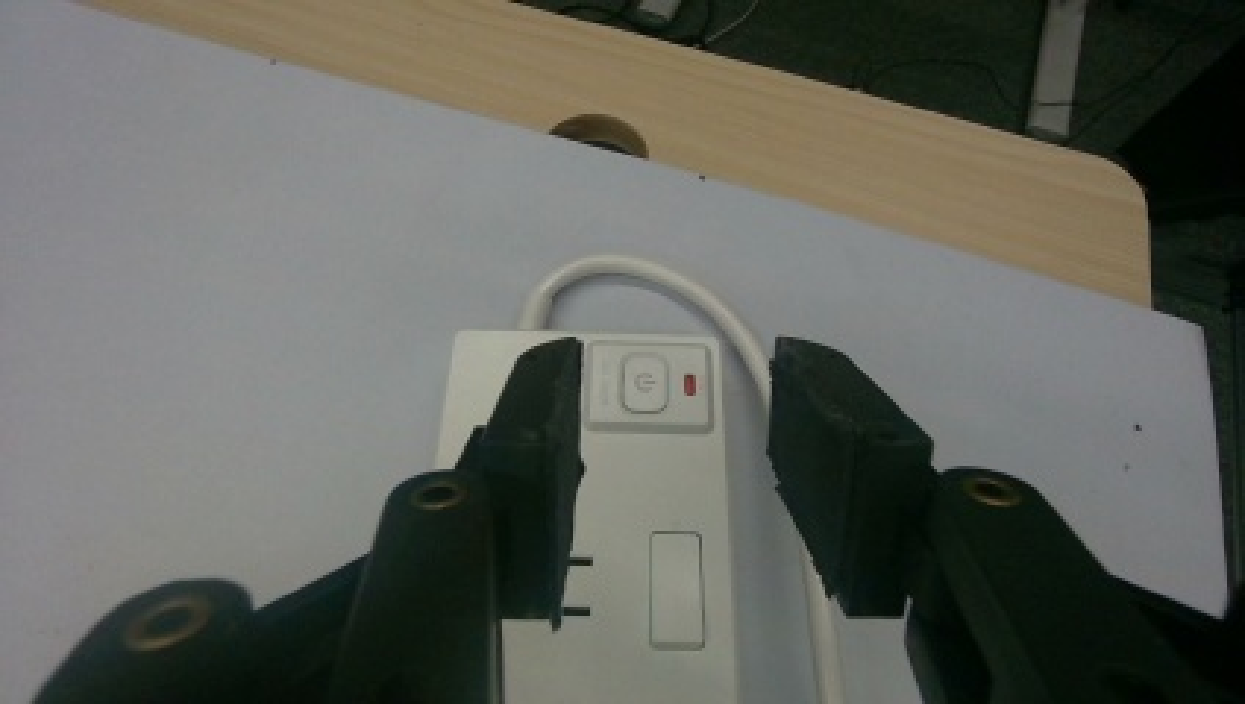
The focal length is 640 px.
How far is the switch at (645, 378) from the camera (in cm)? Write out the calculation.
Actual size ≈ 1.8 cm
Edge pixels: (645, 353), (645, 412)
Apparent size = 412 - 353 = 59 px
Distance from the camera = focal length × actual size / apparent size = 640 × 1.8 / 59 = 19.5 cm
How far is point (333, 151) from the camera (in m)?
0.263
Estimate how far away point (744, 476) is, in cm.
20.6
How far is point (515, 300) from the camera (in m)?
0.234
